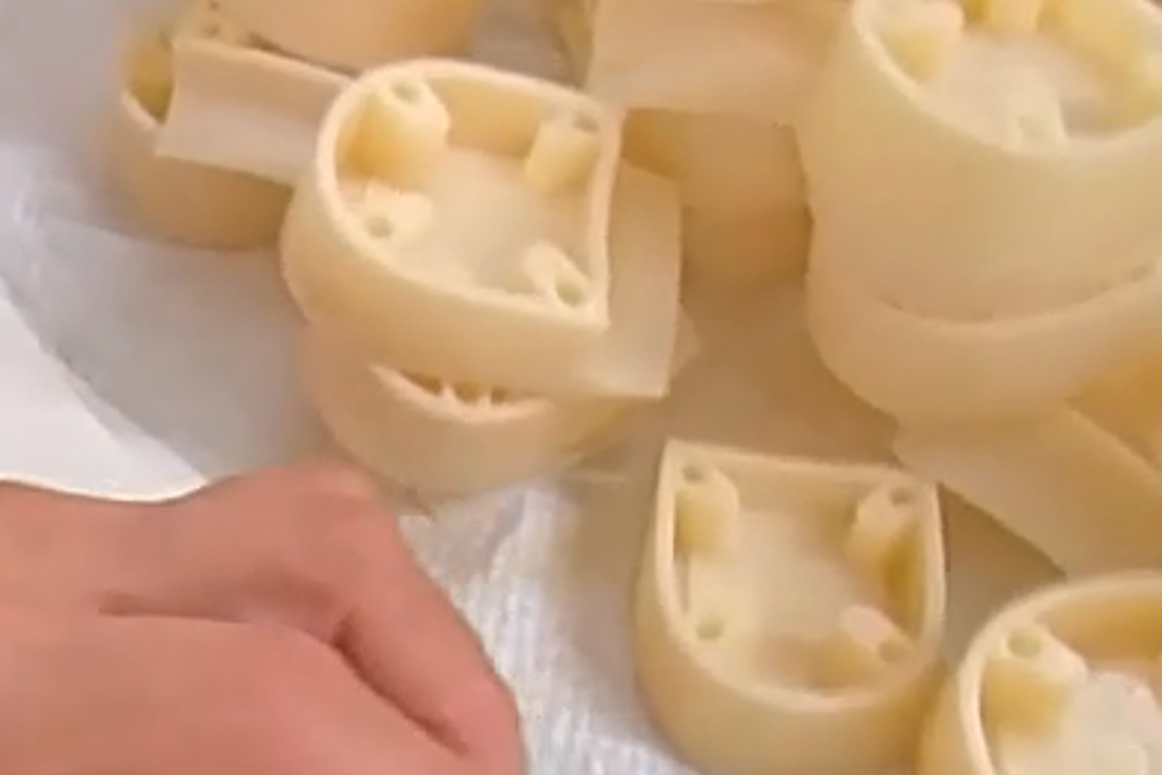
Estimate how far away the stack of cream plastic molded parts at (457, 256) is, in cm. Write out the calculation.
Edge pixels: (463, 62), (463, 498)
Actual span ~ 7.2 cm
Span in pixels = 498 - 62 = 436 px
Focal length ~ 1660 px
Distance from the camera = focal length * actual span / span in pixels = 1660 * 7.2 / 436 = 27.4 cm
